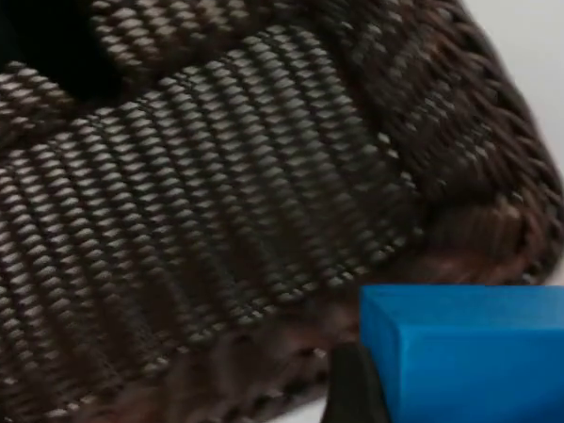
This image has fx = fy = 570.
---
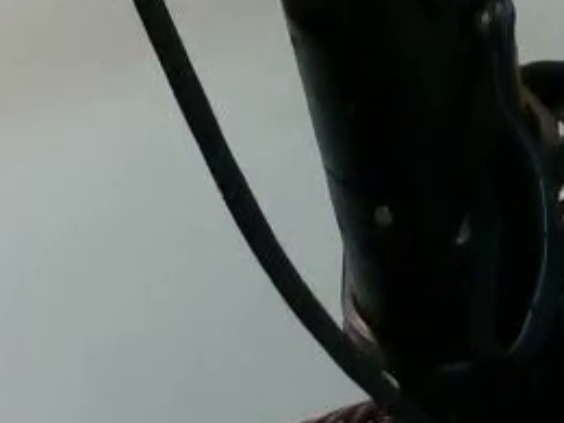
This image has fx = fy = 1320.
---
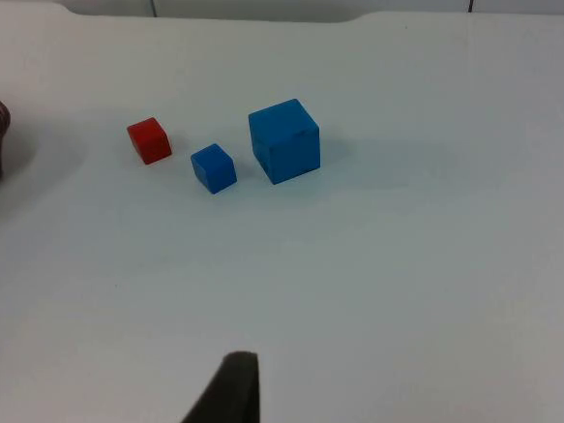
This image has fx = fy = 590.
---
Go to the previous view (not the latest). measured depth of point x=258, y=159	54.1 cm.
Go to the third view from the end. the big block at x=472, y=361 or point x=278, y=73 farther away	Point x=278, y=73.
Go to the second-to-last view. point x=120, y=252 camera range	51.9 cm.
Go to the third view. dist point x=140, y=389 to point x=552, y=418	27.9 cm.
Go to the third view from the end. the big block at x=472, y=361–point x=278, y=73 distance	34.9 cm.
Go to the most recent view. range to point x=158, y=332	44.8 cm.
